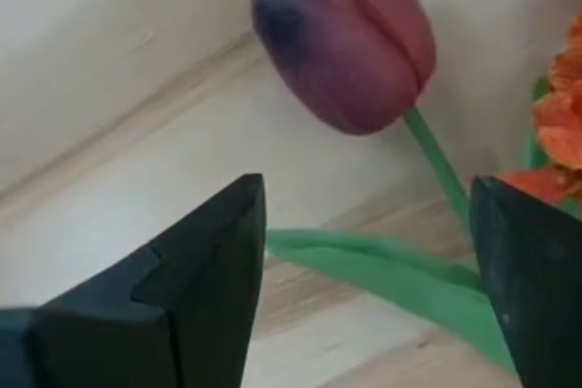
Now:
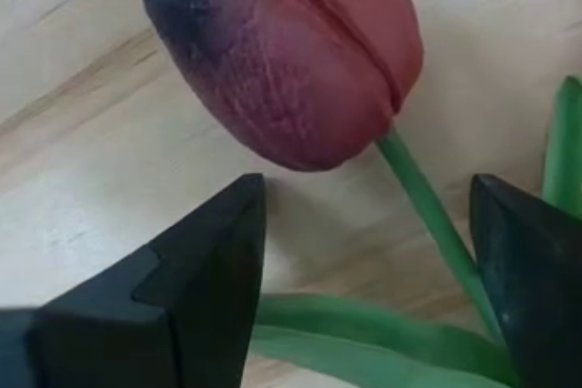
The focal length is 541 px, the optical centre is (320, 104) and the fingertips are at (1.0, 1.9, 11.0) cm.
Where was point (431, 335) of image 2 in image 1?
[440, 269]
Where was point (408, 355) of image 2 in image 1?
[425, 272]
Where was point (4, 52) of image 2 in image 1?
[113, 70]
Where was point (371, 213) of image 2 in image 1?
[397, 171]
